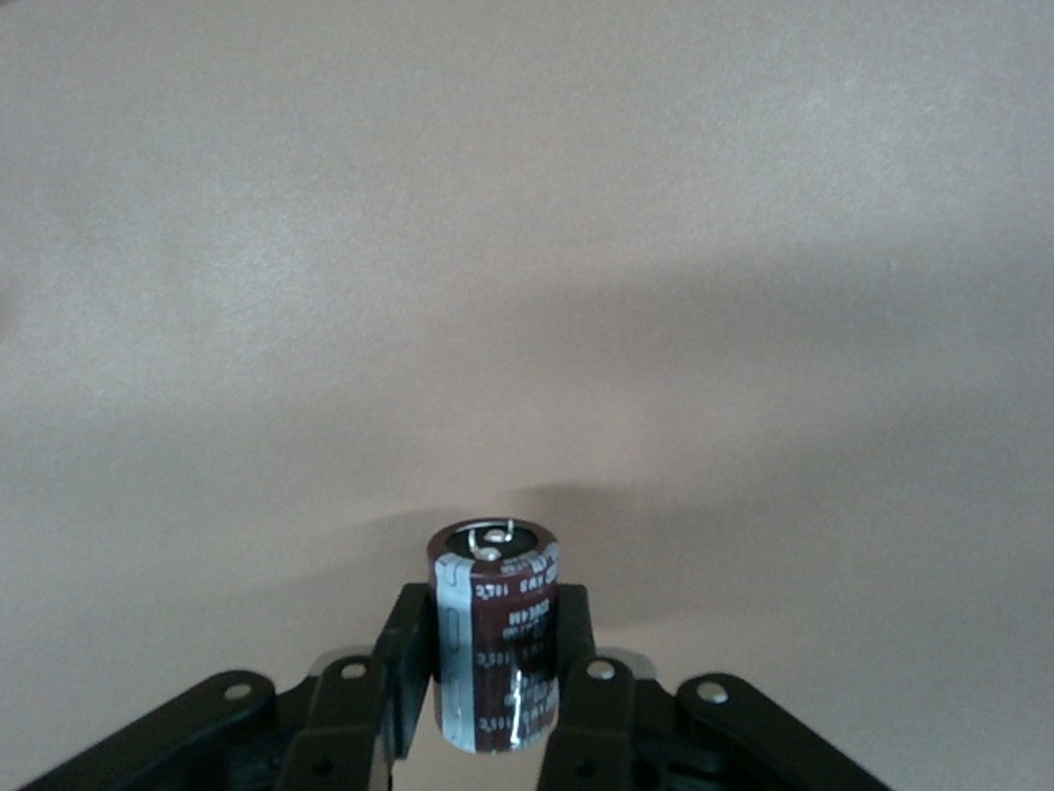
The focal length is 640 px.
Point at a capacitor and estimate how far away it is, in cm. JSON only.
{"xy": [491, 567], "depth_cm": 13.4}
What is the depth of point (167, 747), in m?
0.095
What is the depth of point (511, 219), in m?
0.183
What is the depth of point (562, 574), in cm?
20.2
